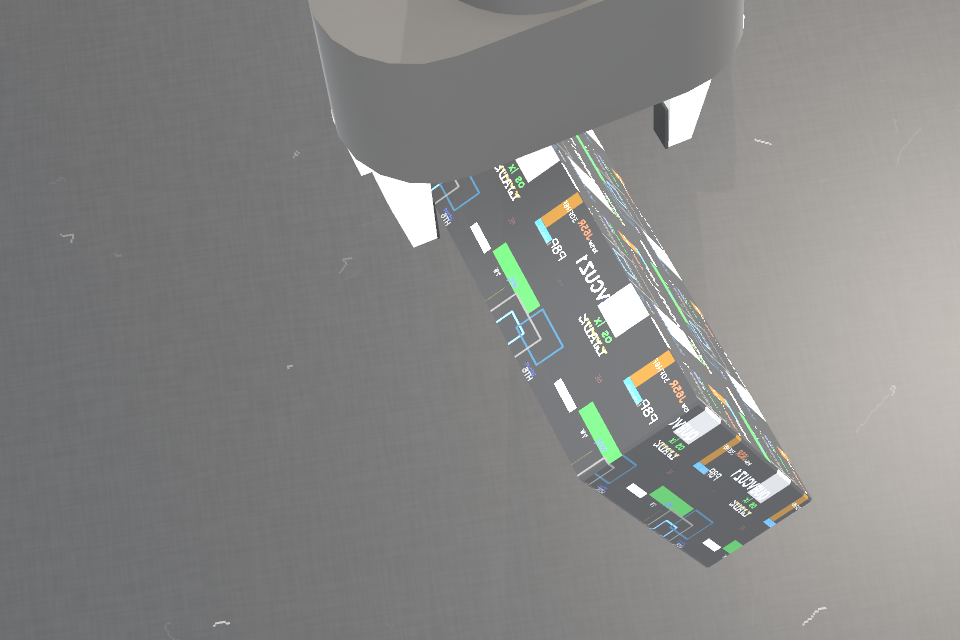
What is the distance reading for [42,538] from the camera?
761 millimetres

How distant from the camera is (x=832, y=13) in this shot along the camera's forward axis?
2.752ft

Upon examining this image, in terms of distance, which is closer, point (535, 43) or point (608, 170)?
point (535, 43)

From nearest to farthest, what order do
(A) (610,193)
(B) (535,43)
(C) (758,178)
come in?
(B) (535,43) < (A) (610,193) < (C) (758,178)

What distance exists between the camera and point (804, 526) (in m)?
0.760

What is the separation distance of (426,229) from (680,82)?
8.8cm

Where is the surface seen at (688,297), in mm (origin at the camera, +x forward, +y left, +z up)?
(632, -62, 7)

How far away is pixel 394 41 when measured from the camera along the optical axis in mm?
503

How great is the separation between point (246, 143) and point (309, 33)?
0.175 ft

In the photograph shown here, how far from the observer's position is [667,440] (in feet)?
1.754

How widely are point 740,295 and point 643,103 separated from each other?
26.0cm

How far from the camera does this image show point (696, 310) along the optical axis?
0.630 m

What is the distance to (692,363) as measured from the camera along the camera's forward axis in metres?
0.555

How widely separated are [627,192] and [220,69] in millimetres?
235

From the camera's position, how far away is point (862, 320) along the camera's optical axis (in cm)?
79.0

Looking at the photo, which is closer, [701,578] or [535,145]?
[535,145]

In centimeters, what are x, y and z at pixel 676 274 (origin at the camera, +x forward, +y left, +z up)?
(64.1, -5.9, 1.4)
